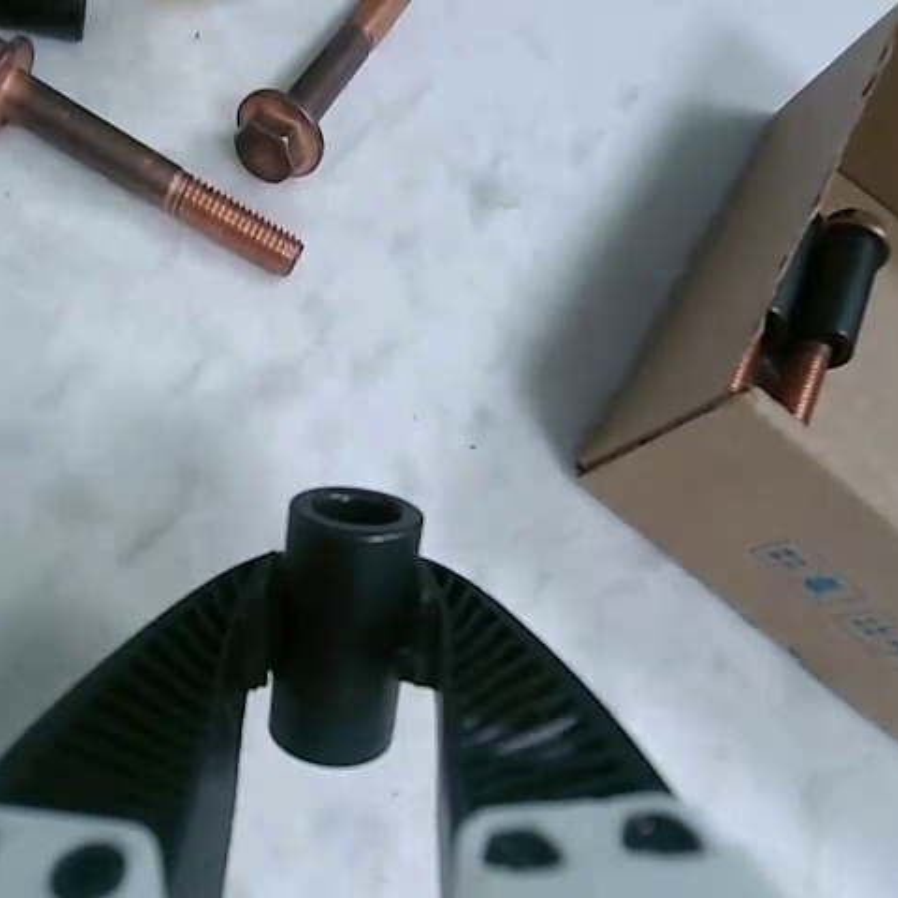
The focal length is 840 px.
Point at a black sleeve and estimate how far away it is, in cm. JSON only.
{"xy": [348, 627], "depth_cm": 11.5}
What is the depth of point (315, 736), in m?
0.120
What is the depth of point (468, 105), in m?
0.209
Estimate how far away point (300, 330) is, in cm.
17.5
